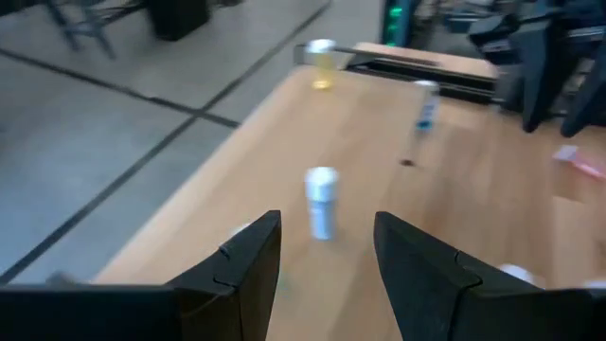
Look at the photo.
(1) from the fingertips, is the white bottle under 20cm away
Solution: Yes
